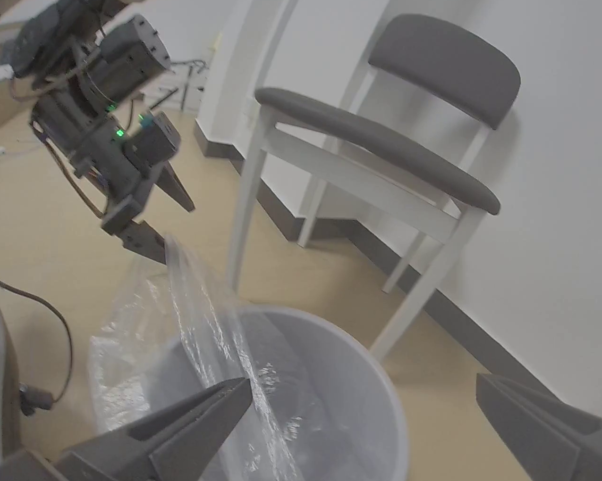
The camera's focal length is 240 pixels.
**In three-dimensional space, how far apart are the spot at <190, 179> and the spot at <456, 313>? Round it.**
About 1.16 m.

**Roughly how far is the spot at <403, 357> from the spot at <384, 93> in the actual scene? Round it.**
About 0.77 m.

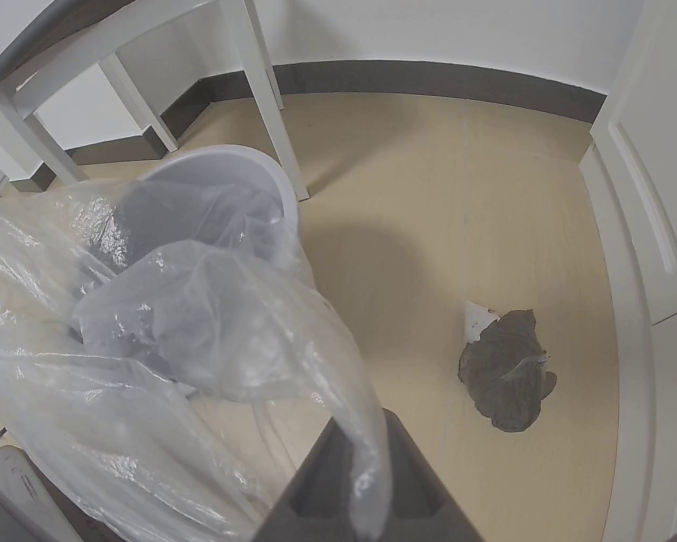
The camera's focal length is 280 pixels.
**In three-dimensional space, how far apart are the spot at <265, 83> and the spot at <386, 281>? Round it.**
About 0.32 m.

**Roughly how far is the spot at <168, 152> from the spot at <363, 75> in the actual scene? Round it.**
About 0.59 m.

